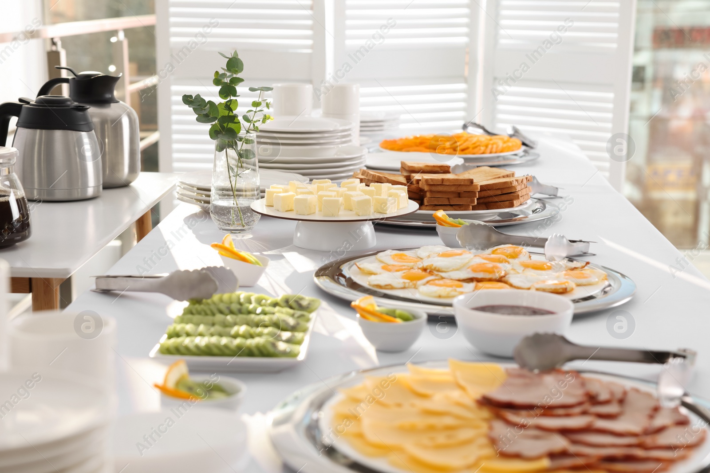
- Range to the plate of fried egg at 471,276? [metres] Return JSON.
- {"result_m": 1.50}
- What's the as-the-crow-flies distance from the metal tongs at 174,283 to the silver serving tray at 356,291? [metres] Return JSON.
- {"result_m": 0.24}
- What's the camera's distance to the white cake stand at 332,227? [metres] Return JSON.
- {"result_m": 1.75}
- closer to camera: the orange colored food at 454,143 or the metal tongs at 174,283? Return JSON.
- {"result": "metal tongs"}
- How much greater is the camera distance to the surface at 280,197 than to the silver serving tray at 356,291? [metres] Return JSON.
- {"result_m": 0.24}
